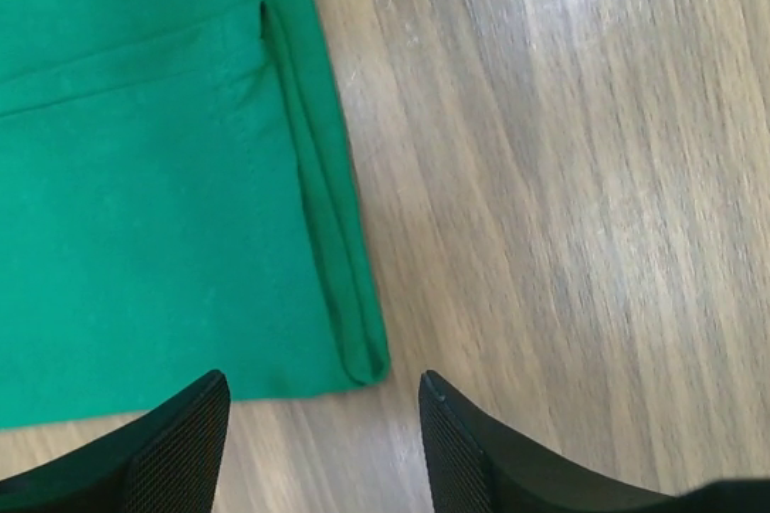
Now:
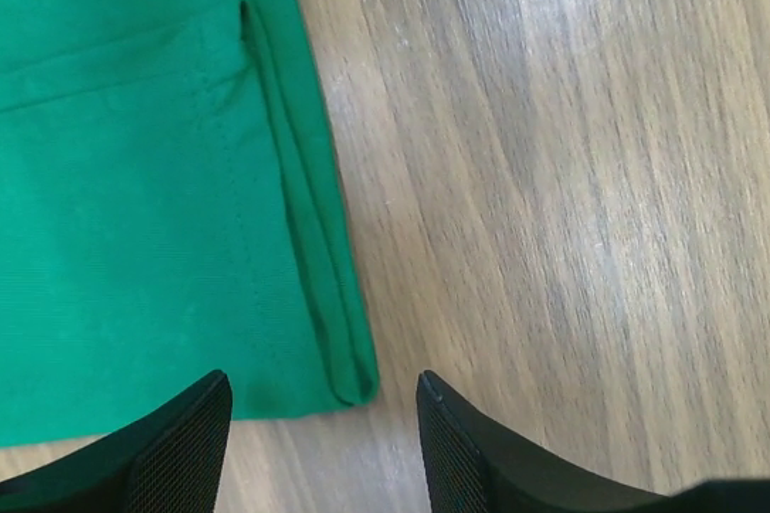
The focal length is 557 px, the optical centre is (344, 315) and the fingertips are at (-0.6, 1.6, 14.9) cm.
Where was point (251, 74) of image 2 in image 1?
[270, 70]
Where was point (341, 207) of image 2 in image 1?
[354, 196]
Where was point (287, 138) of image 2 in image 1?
[303, 130]
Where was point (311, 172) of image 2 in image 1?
[326, 162]
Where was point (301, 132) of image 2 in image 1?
[317, 124]
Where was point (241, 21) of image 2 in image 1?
[261, 21]
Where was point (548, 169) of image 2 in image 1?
[551, 158]
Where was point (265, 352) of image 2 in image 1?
[282, 334]
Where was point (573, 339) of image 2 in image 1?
[576, 322]
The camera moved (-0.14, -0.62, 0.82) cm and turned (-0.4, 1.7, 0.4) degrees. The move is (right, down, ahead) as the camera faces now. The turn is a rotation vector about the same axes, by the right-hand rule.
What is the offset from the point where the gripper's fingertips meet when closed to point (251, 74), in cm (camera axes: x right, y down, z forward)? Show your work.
Same point in image 1: (270, 70)
Lens distortion: small
Without the rotation = (270, 70) rotated by (0.4, -1.7, -0.4) degrees = (251, 65)
Shift in y = 65 - 74 = -9 px, too small to triangulate
Depth by eye ≈ 15.3 cm
Right of the camera = (x - centre x) × depth / focal length = (251 - 344) × 15.3 / 557 = -2.6 cm
Down from the camera = (y - centre y) × depth / focal length = (74 - 315) × 15.3 / 557 = -6.6 cm
Offset = (right, down, depth) - fingertips = (-2.6, -6.6, 15.3) - (-0.6, 1.6, 14.9) = (-2.0, -8.2, 0.4) cm
If I closed now, would that point be between the fingertips? no
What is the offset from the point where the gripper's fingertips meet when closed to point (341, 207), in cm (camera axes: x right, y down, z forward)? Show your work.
Same point in image 1: (354, 196)
Lens distortion: small
Without the rotation = (354, 196) rotated by (0.4, -1.7, -0.4) degrees = (337, 192)
Shift in y = 192 - 207 = -15 px
Pixels from centre = 192 - 315 = -123 px
Depth = (focal length × move down - pixels from centre × move ahead) / shift = (557 × (-0.62) - (-123) × 0.82) / (-15) = (-345.34 - (-100.86)) / (-15) = -244.48 / (-15) = 16.3 cm
Right of the camera = (x - centre x) × depth / focal length = (341 - 344) × 16.3 / 557 = -0.1 cm
Down from the camera = (y - centre y) × depth / focal length = (207 - 315) × 16.3 / 557 = -3.2 cm
Offset = (right, down, depth) - fingertips = (-0.1, -3.2, 16.3) - (-0.6, 1.6, 14.9) = (0.5, -4.8, 1.4) cm
If I closed now, would that point be between the fingertips? no
